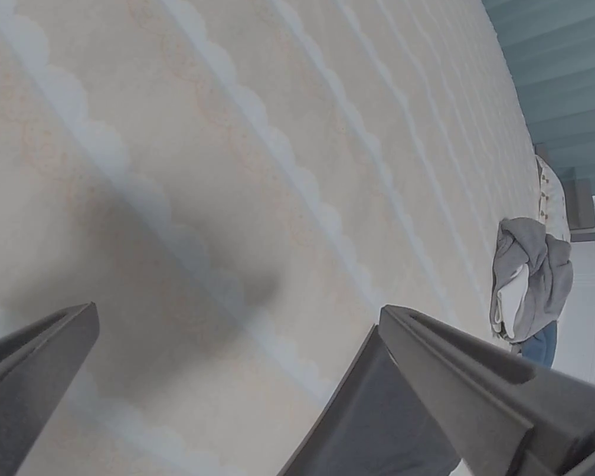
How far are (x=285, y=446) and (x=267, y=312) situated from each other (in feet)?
0.32

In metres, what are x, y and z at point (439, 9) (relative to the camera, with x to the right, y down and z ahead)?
(0.251, -0.350, 0.398)

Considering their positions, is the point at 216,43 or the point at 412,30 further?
the point at 412,30

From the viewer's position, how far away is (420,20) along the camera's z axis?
0.33 m

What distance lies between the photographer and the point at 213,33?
0.443 feet

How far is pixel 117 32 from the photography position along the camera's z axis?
0.10 m

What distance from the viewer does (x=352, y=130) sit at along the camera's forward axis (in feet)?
0.70

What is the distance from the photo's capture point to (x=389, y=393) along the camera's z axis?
24.6 centimetres

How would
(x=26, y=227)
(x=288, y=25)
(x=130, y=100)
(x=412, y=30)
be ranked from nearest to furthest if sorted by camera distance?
(x=26, y=227) < (x=130, y=100) < (x=288, y=25) < (x=412, y=30)

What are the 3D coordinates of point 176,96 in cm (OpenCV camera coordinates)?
(-5.6, -6.5, 12.5)

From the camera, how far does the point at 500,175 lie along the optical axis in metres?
0.58

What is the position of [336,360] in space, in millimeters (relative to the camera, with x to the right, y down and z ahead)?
(28, 85, 215)

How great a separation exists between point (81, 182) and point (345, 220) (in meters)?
0.16

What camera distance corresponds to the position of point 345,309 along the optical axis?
0.22 m

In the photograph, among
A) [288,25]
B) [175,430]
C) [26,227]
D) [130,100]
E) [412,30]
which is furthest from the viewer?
[412,30]

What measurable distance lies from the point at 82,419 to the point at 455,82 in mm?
536

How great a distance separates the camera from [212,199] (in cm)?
14.2

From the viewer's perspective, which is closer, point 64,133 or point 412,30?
point 64,133

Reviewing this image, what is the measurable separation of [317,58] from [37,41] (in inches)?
6.76

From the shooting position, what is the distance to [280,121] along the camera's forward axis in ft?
0.55

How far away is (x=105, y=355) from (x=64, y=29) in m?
0.14

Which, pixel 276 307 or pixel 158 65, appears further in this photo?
pixel 276 307

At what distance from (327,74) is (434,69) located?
233 mm
